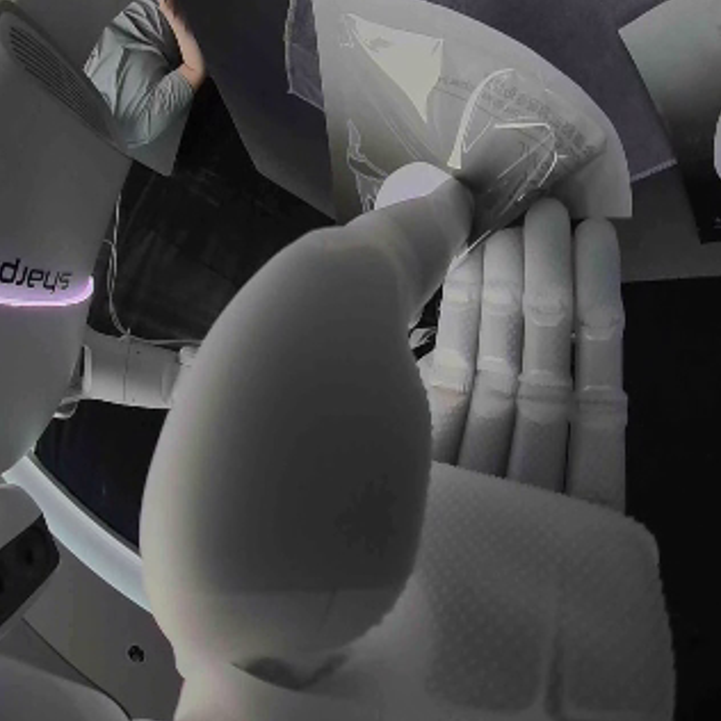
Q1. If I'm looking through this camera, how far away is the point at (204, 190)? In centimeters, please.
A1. 132.9

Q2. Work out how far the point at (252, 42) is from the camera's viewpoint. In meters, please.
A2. 0.265

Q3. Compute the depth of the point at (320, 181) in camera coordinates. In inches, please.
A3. 22.5

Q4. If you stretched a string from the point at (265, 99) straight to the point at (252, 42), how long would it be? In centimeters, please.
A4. 11.1

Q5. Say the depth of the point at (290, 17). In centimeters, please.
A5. 19.0

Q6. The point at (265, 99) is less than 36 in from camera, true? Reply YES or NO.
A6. YES

